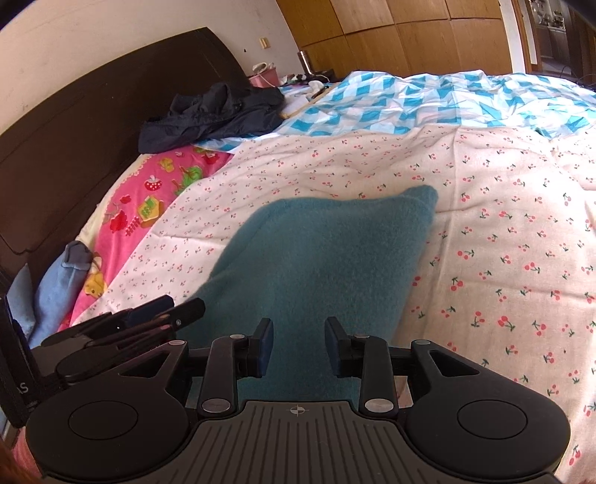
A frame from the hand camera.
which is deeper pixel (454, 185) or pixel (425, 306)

Pixel (454, 185).

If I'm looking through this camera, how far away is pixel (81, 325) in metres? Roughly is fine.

0.19 m.

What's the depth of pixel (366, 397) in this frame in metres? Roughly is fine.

0.06 m.

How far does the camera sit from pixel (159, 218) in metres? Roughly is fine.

0.58 m.

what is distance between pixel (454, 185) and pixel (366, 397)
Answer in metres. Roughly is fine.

0.36 m.

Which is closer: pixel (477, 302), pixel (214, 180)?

Pixel (477, 302).

